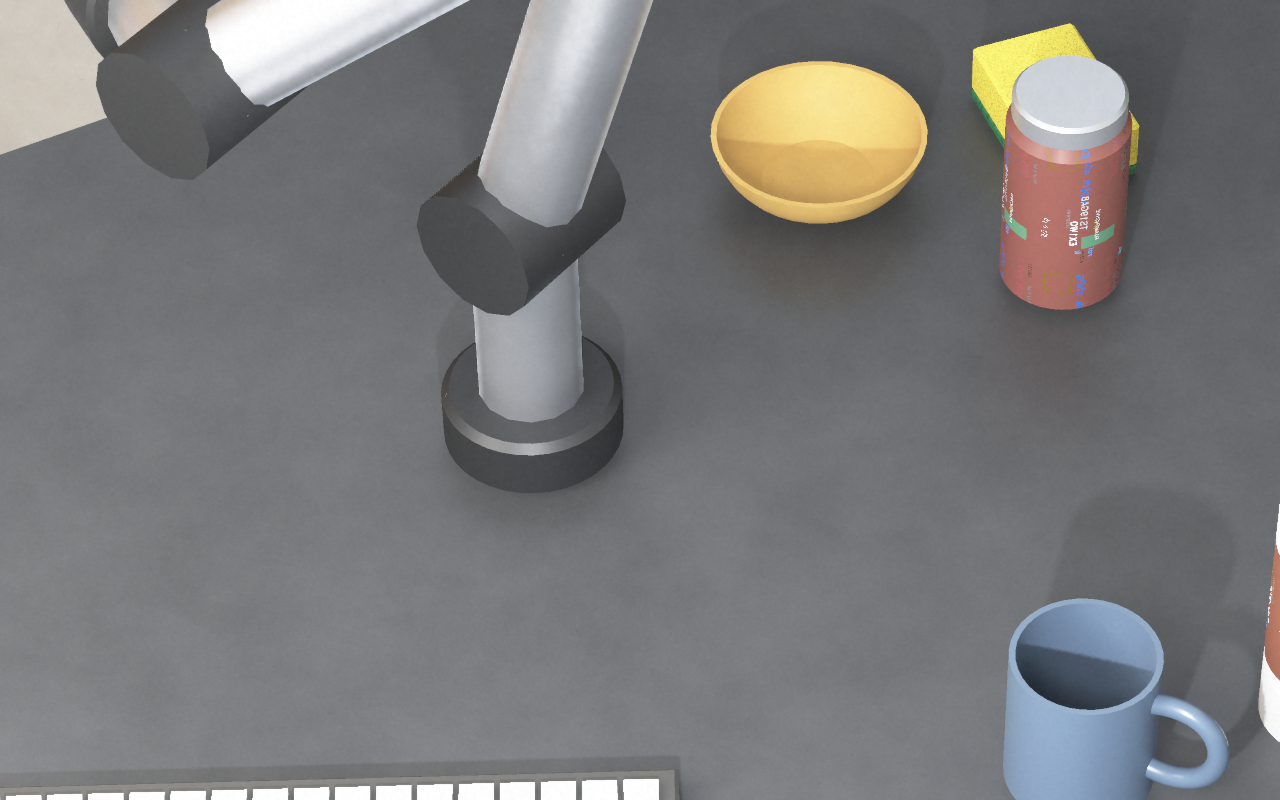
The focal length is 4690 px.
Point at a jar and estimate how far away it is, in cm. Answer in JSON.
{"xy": [1065, 183], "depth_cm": 232.5}
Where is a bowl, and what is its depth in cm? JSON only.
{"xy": [819, 140], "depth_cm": 248.4}
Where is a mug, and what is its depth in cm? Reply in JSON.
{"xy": [1094, 708], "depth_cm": 220.0}
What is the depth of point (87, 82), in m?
3.731
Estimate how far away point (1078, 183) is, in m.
2.325
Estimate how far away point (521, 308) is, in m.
2.245
